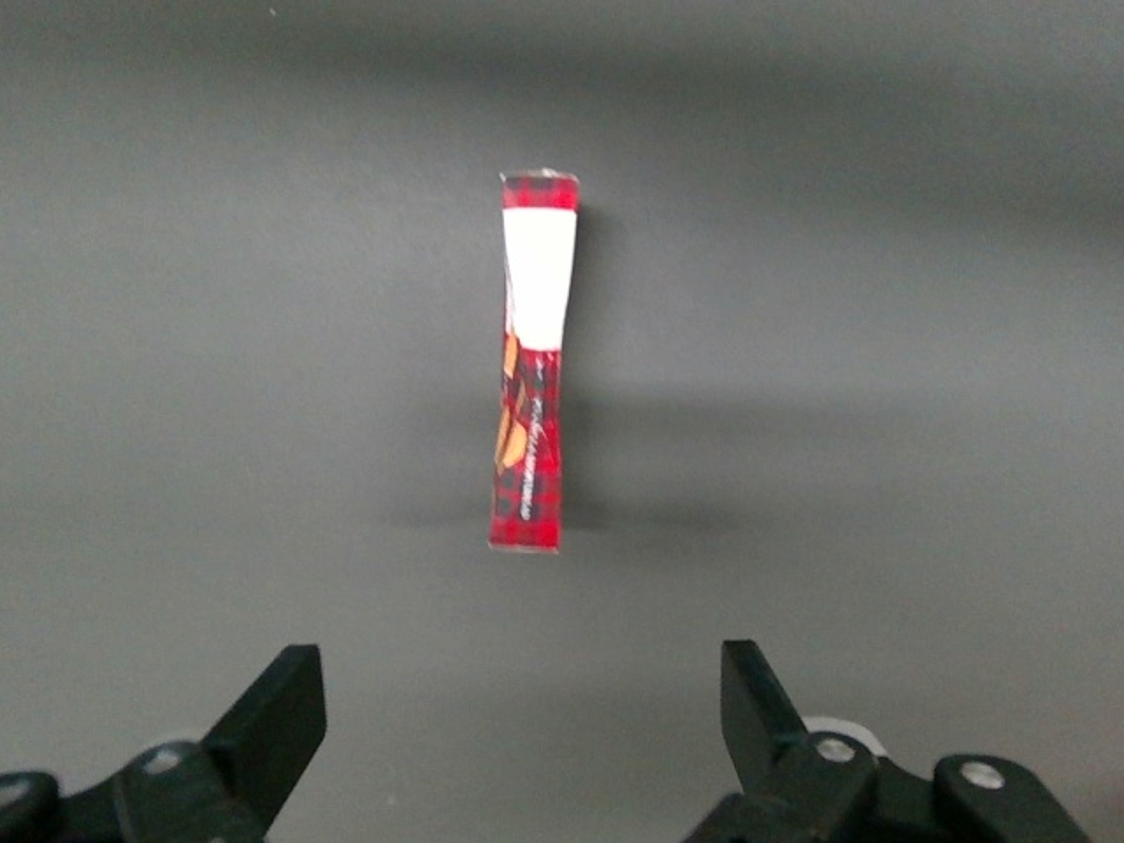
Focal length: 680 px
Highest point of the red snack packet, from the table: 0.102 meters
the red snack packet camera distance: 0.362 meters
